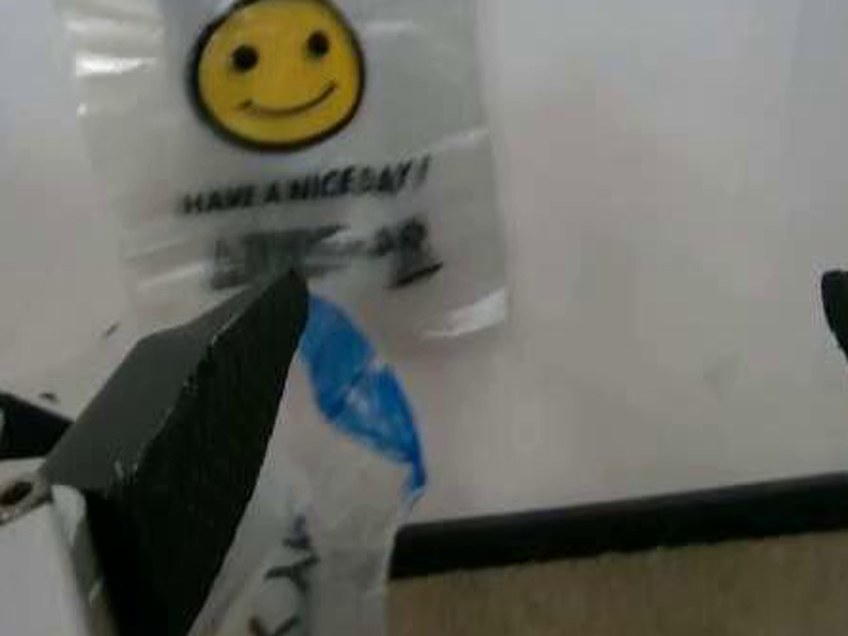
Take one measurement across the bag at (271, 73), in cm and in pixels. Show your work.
Real size ~ 29.3 cm
Edges: (79, 93), (474, 52)
Apparent size = sqrt((474 - 79)**2 + (93 - 52)**2) = 397 px
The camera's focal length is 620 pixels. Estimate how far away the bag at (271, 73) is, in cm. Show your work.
Distance from the camera = focal length * real size / apparent size = 620 * 29.3 / 397 = 45.8 cm
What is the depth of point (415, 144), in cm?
47.0
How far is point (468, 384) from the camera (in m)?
0.569
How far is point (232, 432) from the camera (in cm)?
9.1
